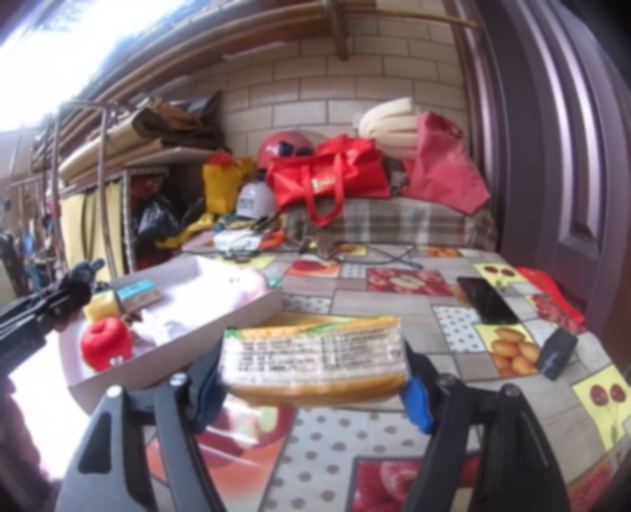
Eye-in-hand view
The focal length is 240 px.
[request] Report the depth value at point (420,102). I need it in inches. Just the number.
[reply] 33.9
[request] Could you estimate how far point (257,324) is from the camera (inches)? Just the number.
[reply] 12.1
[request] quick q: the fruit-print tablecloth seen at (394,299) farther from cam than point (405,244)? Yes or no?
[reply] No.
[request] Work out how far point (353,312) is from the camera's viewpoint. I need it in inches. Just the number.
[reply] 13.4
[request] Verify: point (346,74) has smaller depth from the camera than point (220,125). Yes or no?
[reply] Yes.
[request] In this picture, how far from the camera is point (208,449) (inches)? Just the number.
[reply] 5.3
